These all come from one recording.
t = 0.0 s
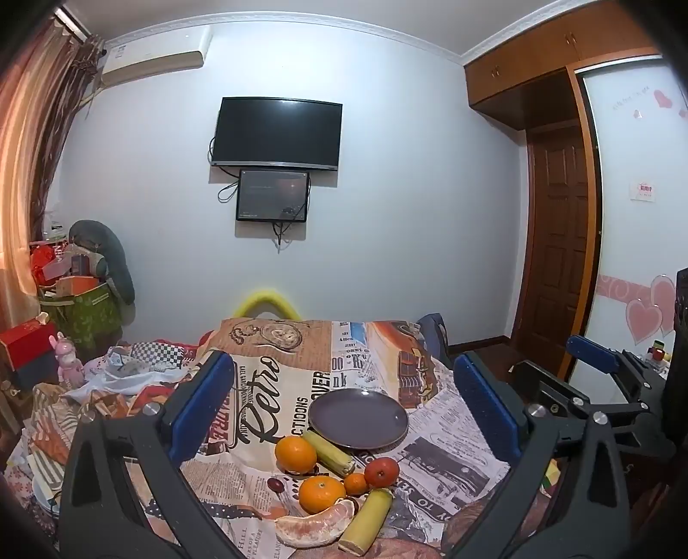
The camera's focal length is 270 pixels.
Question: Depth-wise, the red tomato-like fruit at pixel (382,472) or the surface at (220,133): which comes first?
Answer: the red tomato-like fruit at pixel (382,472)

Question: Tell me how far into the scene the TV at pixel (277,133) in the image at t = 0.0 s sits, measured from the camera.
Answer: approximately 129.8 centimeters

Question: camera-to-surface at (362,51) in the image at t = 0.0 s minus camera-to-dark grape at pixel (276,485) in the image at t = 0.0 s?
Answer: approximately 107.4 centimeters

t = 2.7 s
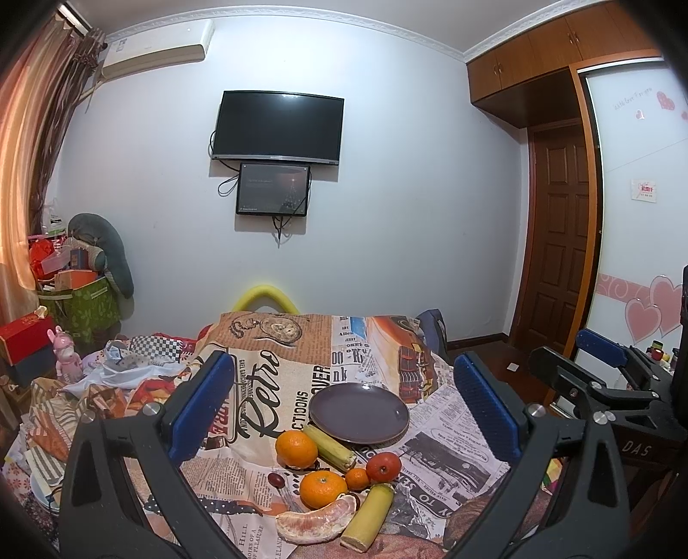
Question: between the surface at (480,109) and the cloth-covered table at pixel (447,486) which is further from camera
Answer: the surface at (480,109)

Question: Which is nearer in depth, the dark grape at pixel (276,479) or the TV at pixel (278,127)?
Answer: the dark grape

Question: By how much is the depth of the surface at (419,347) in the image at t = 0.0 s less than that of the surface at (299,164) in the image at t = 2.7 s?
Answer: 56.7 centimeters

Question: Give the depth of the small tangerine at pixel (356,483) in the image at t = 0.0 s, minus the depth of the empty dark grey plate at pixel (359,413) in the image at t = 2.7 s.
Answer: -18.7 centimeters

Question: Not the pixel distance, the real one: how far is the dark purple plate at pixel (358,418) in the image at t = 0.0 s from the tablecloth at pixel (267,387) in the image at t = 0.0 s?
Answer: approximately 21.1 centimeters

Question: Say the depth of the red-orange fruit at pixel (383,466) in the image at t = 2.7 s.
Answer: approximately 28.7 centimeters

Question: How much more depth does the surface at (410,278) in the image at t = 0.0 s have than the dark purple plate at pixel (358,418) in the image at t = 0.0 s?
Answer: approximately 128.9 centimeters

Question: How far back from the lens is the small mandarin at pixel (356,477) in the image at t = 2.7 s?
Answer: approximately 29.2 centimeters

